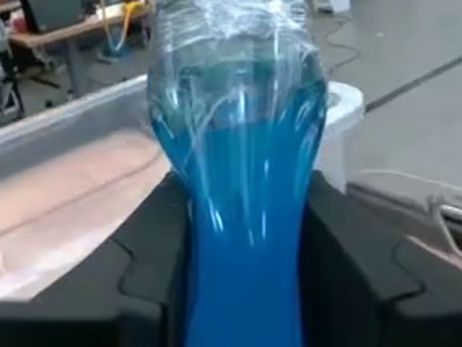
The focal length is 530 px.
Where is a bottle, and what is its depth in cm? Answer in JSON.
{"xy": [238, 116], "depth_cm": 9.0}
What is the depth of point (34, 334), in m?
0.035
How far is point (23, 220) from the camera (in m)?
0.366
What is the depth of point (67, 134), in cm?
37.8
